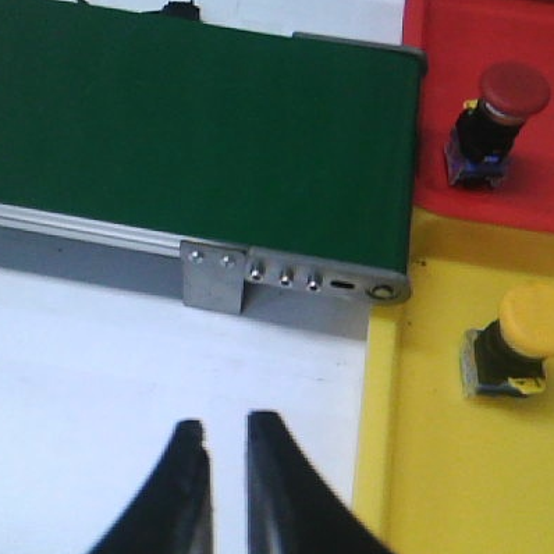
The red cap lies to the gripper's right.
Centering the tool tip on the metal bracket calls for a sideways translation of 1 cm left.
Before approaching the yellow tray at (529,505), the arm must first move 15 cm right and 15 cm down.
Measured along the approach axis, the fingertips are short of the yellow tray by 18 cm.
